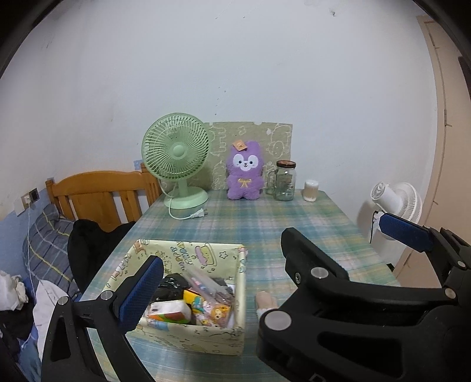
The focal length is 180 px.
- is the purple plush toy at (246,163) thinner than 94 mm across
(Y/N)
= N.
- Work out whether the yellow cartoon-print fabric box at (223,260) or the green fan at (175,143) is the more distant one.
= green fan
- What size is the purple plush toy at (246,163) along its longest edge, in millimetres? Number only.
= 183
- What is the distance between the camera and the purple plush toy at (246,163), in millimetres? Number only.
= 636
